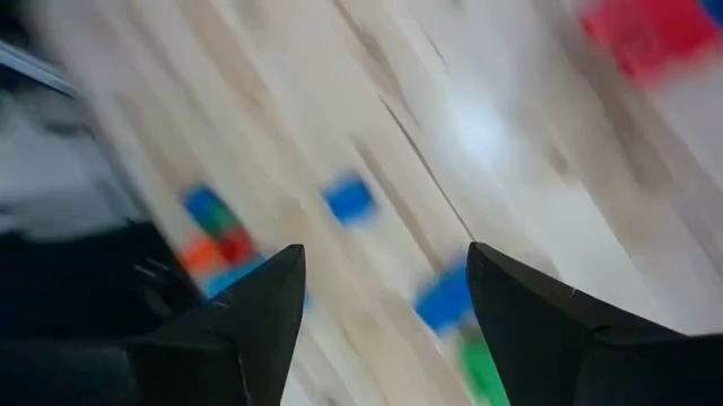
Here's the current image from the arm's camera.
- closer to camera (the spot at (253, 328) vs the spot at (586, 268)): the spot at (253, 328)
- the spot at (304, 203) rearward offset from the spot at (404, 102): 76 millimeters
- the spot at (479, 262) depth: 97 millimeters
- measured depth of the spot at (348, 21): 286 millimeters
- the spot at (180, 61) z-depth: 382 millimeters
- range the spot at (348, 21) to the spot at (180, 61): 204 millimeters
